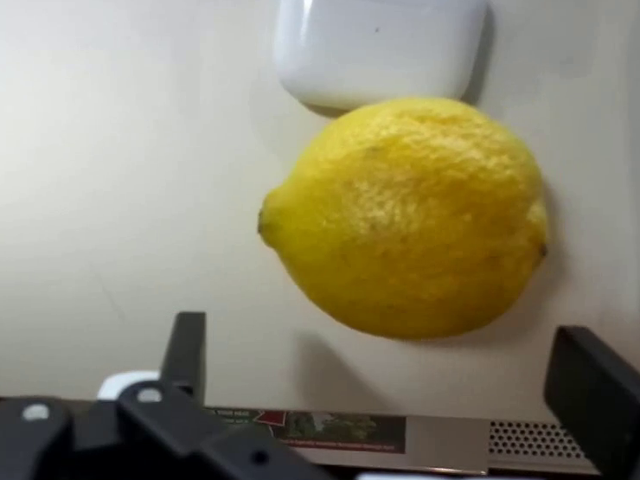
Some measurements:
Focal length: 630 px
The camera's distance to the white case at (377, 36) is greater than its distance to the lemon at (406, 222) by 3.4 cm.
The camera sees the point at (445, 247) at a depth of 15.6 cm.
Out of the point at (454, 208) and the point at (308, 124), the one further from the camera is the point at (308, 124).
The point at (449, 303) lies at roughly 16.1 cm from the camera.
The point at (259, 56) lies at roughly 20.8 cm from the camera.
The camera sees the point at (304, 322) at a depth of 22.0 cm.
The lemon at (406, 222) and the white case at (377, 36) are 6.5 cm apart.
